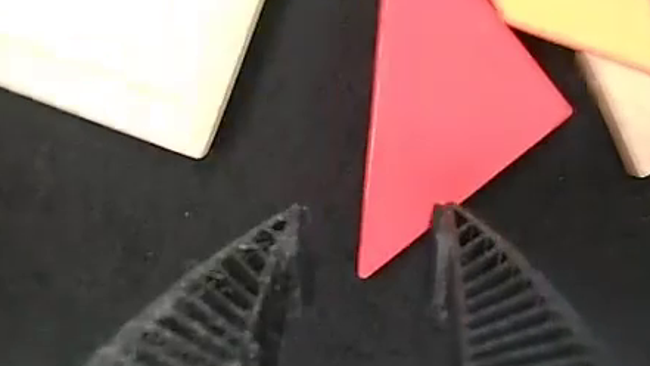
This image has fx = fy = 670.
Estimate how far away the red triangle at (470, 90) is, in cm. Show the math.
True size ≈ 4.8 cm
Endpoints: (374, 82), (564, 99)
Size in the image = √((564 − 374)² + (99 − 82)²) = 191 px
Depth = focal length × true size / size in the image = 670 × 4.8 / 191 = 16.8 cm
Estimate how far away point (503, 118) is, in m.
0.169
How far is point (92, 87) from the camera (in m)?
0.165
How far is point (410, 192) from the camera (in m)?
0.171
